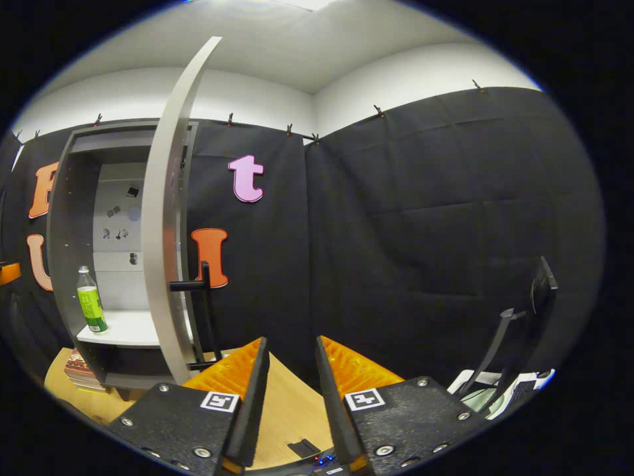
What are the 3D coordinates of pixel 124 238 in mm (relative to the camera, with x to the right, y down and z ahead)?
(-609, -4, 466)

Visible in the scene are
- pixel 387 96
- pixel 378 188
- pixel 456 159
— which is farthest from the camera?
pixel 387 96

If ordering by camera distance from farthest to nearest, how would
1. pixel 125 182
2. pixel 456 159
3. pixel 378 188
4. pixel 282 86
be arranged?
1. pixel 282 86
2. pixel 378 188
3. pixel 456 159
4. pixel 125 182

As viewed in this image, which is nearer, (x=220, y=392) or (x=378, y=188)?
(x=220, y=392)

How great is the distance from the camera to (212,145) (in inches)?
34.51

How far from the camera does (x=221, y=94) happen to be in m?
1.212

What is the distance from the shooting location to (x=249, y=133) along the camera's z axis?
100.2 centimetres

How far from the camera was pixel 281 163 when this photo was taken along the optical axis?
1109 millimetres

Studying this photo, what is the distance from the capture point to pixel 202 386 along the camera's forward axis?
0.066m

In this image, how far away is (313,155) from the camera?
119.1cm

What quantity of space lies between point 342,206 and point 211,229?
63.7 cm

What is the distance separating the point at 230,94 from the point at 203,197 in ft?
4.037

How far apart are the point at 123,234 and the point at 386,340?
1.124m

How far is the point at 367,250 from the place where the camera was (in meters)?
0.920

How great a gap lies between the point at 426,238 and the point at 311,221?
26.05 inches

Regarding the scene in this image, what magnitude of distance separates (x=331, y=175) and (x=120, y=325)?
1168mm

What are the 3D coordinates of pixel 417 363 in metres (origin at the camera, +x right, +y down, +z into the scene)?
(0.450, 0.587, 0.668)

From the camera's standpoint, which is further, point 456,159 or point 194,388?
point 456,159

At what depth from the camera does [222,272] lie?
0.901 meters

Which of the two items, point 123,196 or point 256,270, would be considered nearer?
point 123,196

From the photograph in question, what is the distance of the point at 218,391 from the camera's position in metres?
0.065

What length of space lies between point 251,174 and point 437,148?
0.881 metres

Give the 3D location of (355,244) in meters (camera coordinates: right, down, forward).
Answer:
(0.181, 0.032, 0.971)
